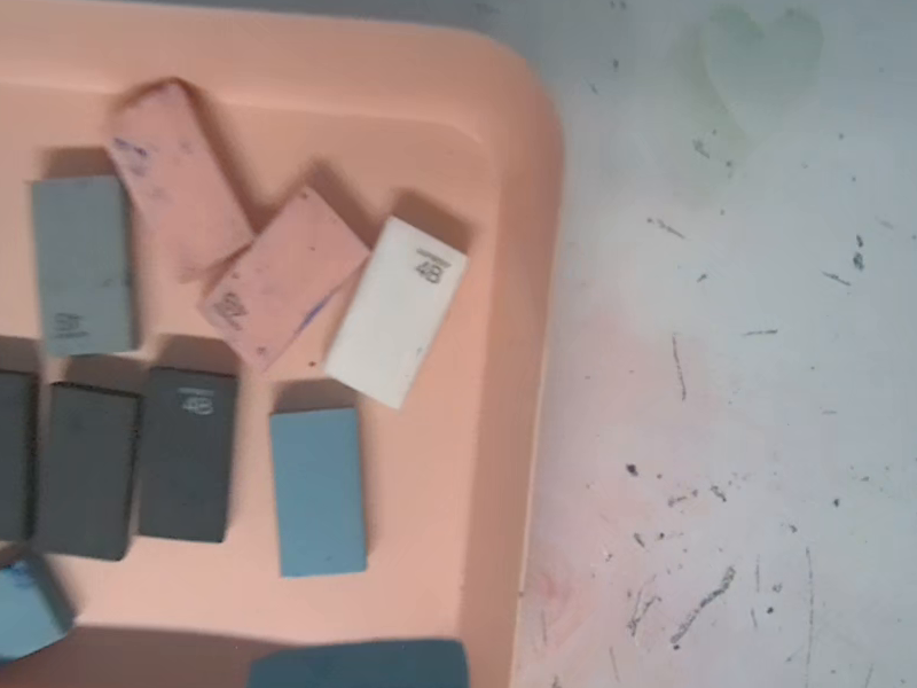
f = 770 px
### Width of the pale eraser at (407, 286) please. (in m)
0.025 m wide.

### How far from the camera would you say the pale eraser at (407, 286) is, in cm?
Roughly 21.7 cm from the viewpoint.

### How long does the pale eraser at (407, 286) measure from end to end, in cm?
About 4.5 cm.

